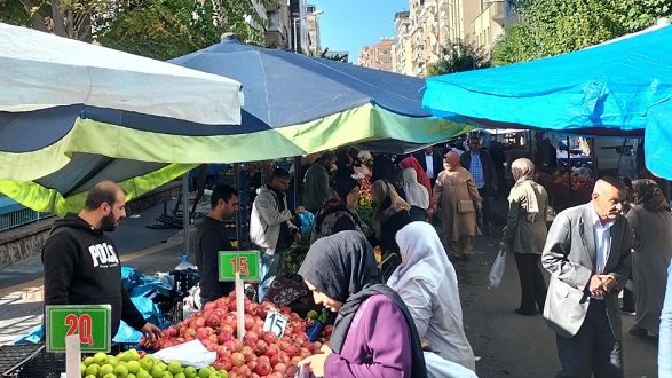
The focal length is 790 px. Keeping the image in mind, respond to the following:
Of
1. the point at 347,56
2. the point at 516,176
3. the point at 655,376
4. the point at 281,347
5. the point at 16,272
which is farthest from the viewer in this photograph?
the point at 347,56

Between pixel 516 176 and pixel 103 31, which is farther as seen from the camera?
pixel 103 31

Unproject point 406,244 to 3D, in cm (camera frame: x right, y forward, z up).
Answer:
(37, 407, -29)

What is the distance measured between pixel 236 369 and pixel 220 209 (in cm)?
222

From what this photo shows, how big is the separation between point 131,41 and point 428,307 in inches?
460

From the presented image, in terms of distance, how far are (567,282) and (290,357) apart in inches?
77.3

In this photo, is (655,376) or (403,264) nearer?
(403,264)

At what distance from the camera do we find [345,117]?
18.2 feet

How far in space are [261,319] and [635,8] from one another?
28.9 ft

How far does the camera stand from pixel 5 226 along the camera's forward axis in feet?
45.1

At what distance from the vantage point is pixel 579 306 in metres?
5.20

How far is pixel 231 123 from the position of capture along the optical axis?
4600 millimetres

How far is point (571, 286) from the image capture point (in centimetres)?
527

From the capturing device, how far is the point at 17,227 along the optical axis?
14.2 metres

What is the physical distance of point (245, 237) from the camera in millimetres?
8269

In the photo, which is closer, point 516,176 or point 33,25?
point 516,176

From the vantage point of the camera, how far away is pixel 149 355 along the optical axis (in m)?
4.30

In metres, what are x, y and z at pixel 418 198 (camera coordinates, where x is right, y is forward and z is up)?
(1.20, 11.42, -0.14)

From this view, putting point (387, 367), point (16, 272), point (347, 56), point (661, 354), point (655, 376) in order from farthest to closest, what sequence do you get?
point (347, 56) > point (16, 272) > point (655, 376) > point (661, 354) > point (387, 367)

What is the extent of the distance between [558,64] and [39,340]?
4.23 m

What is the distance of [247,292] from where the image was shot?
6.27m

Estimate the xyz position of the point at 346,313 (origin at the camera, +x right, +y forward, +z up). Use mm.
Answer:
(44, 3296, -516)

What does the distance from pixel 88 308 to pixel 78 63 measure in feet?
3.95
